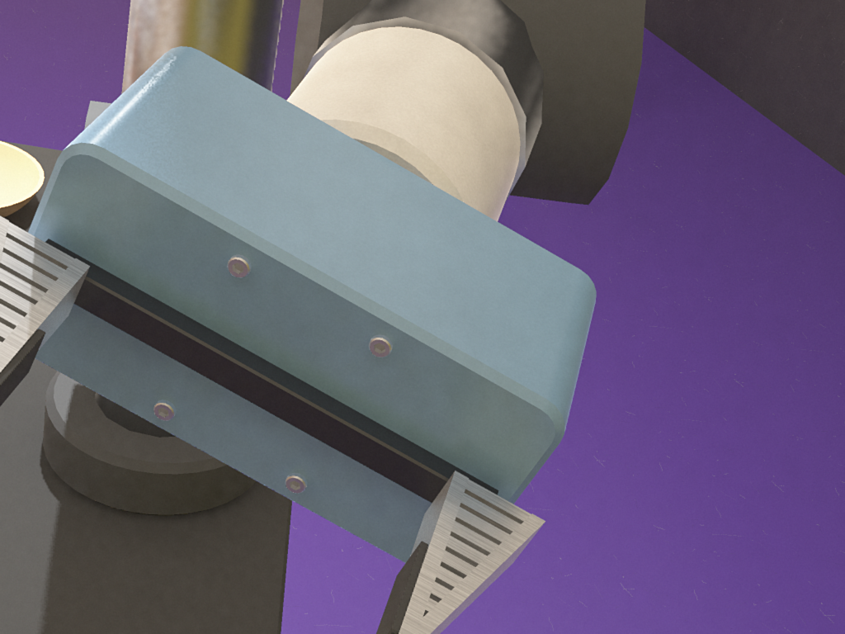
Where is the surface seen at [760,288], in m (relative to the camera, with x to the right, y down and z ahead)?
(0.659, -0.055, 2.783)

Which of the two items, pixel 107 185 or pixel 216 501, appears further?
pixel 216 501

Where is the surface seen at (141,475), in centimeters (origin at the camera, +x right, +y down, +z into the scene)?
(-14.3, 8.1, 72.8)

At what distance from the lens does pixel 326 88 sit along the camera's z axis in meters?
0.370

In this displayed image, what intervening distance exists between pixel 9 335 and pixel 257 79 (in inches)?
16.43

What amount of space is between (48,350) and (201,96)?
0.221ft

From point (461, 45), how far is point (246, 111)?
0.308 feet

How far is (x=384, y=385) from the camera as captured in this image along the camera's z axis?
30.7cm

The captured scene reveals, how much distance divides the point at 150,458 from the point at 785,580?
1.480 meters

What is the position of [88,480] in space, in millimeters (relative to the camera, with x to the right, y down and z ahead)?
(-172, 84, 737)

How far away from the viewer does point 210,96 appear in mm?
329

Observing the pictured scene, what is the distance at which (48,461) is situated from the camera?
2.497 feet

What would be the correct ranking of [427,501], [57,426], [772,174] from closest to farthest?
[427,501], [57,426], [772,174]

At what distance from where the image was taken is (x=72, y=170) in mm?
296

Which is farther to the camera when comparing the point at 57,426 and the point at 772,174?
the point at 772,174

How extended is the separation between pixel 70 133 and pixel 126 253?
2579mm

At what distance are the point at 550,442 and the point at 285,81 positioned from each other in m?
2.971

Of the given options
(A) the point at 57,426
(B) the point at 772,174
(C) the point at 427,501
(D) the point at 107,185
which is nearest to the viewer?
(D) the point at 107,185

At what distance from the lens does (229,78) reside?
339 mm

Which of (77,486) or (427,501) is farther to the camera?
(77,486)

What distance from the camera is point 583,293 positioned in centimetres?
34.2

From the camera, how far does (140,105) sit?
0.313m

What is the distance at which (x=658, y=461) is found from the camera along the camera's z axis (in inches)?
87.25
